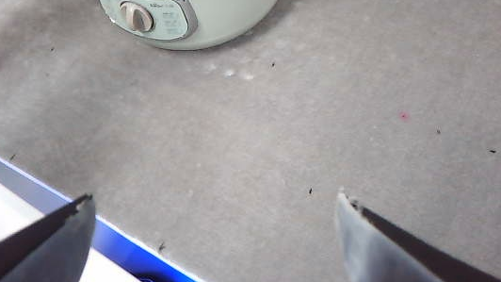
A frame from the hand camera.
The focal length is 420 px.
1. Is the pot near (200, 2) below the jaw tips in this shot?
no
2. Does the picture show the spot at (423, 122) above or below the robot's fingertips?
above
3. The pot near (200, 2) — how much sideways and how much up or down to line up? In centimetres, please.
left: 2, up: 3
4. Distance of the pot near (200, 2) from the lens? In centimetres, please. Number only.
45
